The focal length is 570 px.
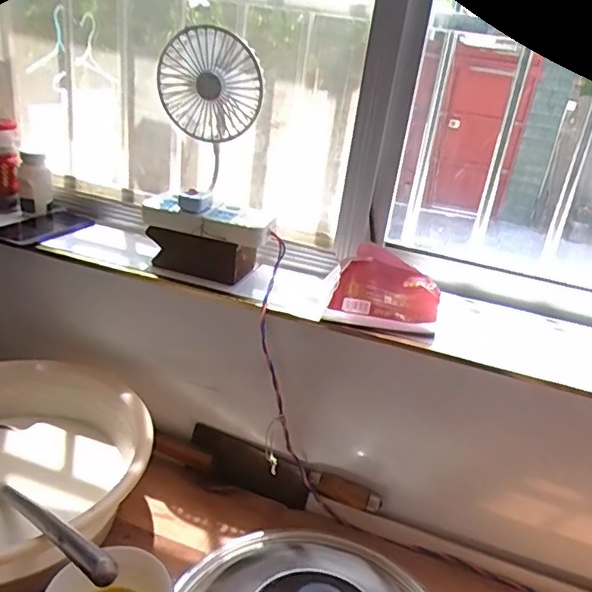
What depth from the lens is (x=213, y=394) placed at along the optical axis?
0.846 meters

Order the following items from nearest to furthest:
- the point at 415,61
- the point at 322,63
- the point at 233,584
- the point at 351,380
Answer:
the point at 233,584, the point at 415,61, the point at 351,380, the point at 322,63

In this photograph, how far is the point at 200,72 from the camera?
0.794m

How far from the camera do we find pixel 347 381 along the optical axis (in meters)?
0.826

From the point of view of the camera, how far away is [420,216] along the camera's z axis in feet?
3.250

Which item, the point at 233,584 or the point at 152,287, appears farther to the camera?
the point at 152,287

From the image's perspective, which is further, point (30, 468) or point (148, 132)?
point (148, 132)

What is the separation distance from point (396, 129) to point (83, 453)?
2.074ft

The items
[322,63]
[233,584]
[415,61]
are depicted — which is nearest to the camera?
[233,584]

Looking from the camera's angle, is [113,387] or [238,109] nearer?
[238,109]

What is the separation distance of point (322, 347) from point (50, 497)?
16.16 inches

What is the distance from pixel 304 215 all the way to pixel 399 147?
22.2cm

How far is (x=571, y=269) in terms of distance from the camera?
0.916 metres

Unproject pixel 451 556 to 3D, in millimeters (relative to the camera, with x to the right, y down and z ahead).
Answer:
(213, 357, 776)

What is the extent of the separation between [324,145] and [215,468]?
530mm

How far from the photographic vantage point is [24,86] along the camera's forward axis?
1.104 meters

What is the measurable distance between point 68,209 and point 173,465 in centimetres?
50.1

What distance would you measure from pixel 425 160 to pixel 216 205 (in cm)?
37.2

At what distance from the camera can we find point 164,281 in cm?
86.4

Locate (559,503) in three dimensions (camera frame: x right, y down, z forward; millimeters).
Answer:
(418, 329, 898)

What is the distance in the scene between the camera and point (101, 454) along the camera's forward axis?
31.80 inches

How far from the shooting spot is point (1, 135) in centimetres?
94.5

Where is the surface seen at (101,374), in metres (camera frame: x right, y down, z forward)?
(-0.314, 0.127, 0.915)
